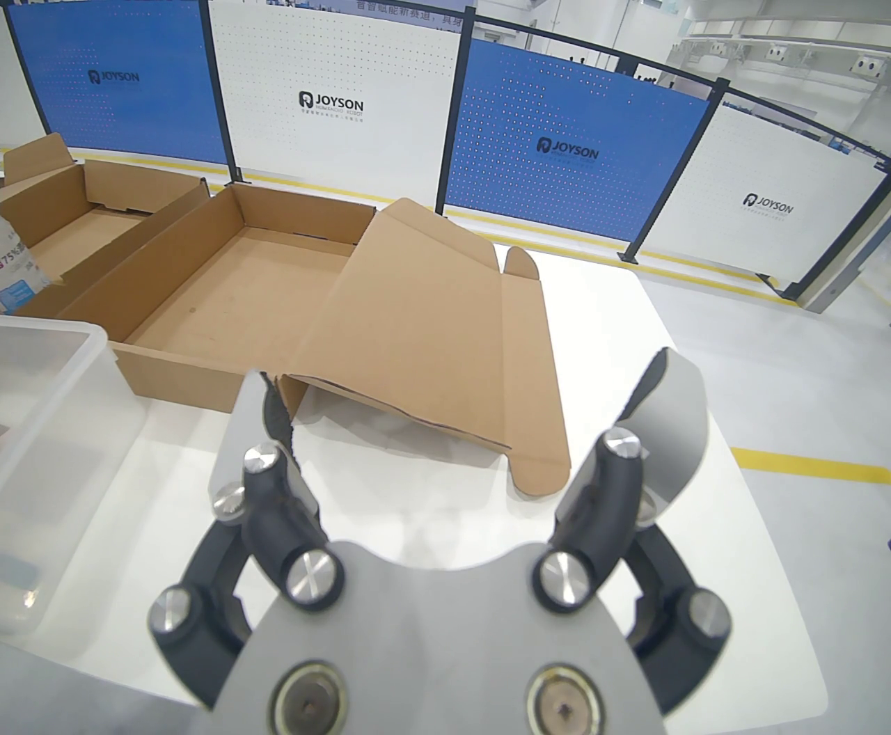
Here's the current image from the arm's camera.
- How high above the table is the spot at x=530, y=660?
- Relative to the table, the height of the spot at x=530, y=660 is 22.0 centimetres.
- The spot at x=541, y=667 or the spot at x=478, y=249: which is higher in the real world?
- The one that's higher is the spot at x=541, y=667.
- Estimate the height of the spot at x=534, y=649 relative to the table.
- Measured up from the table, the spot at x=534, y=649 is at 22.0 centimetres.
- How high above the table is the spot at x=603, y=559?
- Relative to the table, the height of the spot at x=603, y=559 is 22.0 centimetres.
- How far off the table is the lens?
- The lens's height over the table is 28.3 centimetres.
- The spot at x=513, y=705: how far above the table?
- The spot at x=513, y=705 is 22.0 centimetres above the table.
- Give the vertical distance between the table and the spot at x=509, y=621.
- Measured up from the table, the spot at x=509, y=621 is at 21.9 centimetres.
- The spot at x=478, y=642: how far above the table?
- Measured up from the table, the spot at x=478, y=642 is at 21.9 centimetres.
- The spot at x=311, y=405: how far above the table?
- Measured up from the table, the spot at x=311, y=405 is at 0.0 centimetres.
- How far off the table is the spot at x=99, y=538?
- Measured up from the table, the spot at x=99, y=538 is at 0.0 centimetres.
